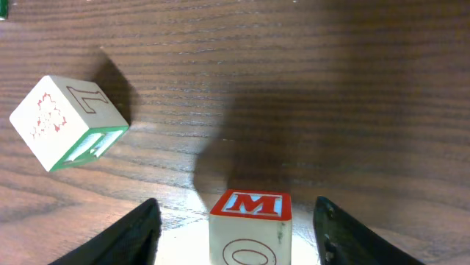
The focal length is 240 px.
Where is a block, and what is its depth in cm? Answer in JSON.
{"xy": [69, 124], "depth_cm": 9.8}
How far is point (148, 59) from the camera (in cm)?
12.1
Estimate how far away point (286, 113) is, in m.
0.11
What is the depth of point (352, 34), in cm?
10.0
